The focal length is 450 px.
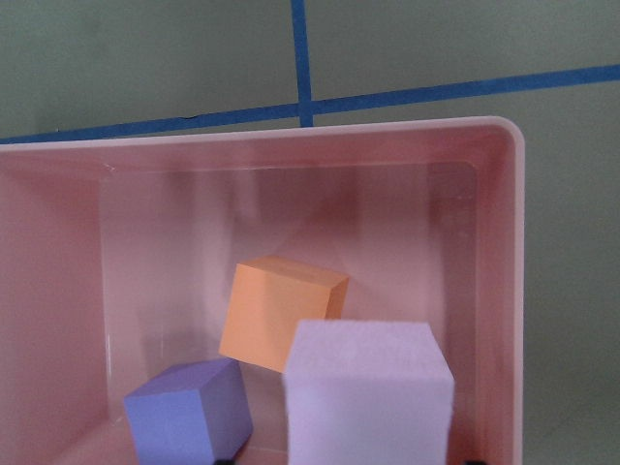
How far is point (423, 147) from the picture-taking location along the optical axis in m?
0.26

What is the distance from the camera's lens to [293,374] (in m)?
0.17

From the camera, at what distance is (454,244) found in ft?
1.01

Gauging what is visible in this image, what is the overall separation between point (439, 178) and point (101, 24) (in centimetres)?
30.4

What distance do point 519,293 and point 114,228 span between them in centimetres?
31.5

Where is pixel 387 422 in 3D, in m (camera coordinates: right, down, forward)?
(0.027, 0.068, 0.158)

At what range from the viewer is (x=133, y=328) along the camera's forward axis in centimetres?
37.9

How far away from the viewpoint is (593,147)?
0.28m

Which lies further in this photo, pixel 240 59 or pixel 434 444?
pixel 240 59

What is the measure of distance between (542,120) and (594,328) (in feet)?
0.46

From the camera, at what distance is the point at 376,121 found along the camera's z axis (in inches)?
12.56

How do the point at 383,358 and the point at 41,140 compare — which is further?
the point at 41,140

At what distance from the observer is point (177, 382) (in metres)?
0.32

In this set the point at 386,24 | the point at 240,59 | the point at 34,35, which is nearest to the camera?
the point at 386,24

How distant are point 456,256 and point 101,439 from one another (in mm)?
328

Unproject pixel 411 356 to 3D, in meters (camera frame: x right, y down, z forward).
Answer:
(0.038, 0.047, 0.169)

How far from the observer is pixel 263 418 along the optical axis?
353 millimetres

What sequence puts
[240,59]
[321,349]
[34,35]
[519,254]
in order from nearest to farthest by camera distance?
[321,349] < [519,254] < [240,59] < [34,35]

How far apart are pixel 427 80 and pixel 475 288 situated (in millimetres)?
146

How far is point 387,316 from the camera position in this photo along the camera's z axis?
0.32m

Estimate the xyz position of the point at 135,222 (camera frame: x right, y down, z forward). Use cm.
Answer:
(-14.6, -0.7, 37.2)

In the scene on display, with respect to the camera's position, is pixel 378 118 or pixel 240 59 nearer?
pixel 378 118

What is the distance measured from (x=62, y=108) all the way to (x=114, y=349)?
21.4cm
